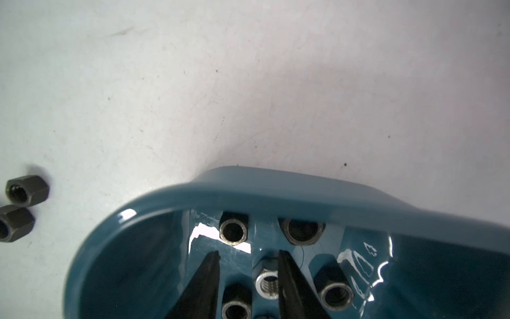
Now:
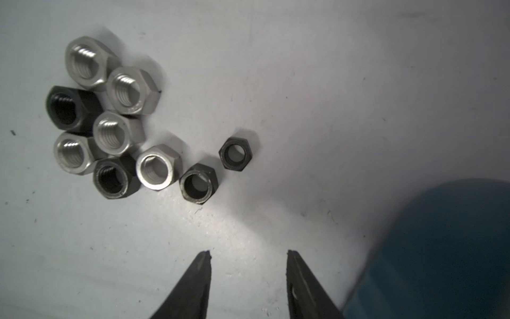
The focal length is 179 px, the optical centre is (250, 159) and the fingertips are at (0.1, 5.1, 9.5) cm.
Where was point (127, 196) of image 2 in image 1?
out of view
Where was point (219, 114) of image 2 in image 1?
[9, 158]
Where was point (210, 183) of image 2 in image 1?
out of view
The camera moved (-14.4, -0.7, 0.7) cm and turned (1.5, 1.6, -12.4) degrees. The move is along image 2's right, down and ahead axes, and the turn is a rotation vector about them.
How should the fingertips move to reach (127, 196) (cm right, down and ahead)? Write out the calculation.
Same point in image 1: out of view, so can't triangulate
Depth ~ 11.1 cm
Right of the camera ~ -7.7 cm
Down from the camera ~ 2.1 cm
From the fingertips = (right, down, depth) - fingertips = (-7.7, 2.1, 11.1) - (0.1, 5.1, 9.5) = (-7.8, -3.0, 1.6) cm
Would the fingertips close on that exact spot? no
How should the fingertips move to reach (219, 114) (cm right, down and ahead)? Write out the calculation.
Same point in image 1: (9, 158)
Lens distortion: small
Corrected for the turn = (9, 158) rotated by (-1.5, -1.6, 12.4) degrees = (1, 109)
Shift in x = 1 - 219 = -218 px
Pixels from centre = 1 - 250 = -249 px
Depth = (focal length * move right - pixels from centre * move ahead) / shift = (179 * (-14.4) - (-249) * 0.7) / (-218) = (-2577.6 - (-174.3)) / (-218) = -2403.3 / (-218) = 11.0 cm
Right of the camera ~ -1.9 cm
Down from the camera ~ -2.6 cm
From the fingertips = (right, down, depth) - fingertips = (-1.9, -2.6, 11.0) - (0.1, 5.1, 9.5) = (-2.0, -7.7, 1.5) cm
Would the fingertips close on that exact spot? no
